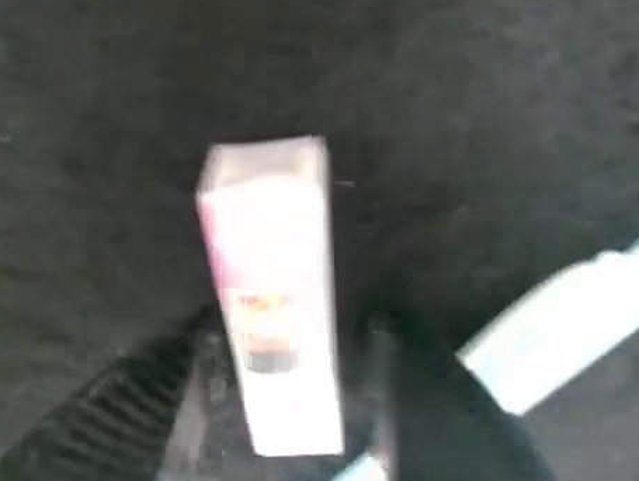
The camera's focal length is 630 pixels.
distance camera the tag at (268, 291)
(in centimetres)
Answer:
12 centimetres
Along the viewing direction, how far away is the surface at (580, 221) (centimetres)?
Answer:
12 centimetres
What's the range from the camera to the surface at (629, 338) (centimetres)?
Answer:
14 centimetres
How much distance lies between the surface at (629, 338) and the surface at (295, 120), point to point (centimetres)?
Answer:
8 centimetres
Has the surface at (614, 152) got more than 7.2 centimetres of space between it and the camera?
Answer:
yes
